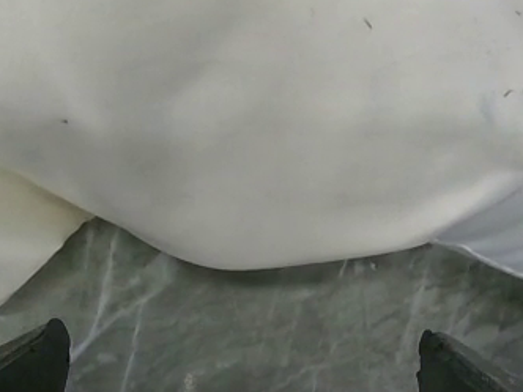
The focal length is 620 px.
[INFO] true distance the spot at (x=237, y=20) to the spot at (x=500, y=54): 8.2cm
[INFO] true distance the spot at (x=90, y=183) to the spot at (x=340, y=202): 9.3cm
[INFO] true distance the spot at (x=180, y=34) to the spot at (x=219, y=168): 4.9cm
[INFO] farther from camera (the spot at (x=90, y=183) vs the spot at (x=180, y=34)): the spot at (x=90, y=183)
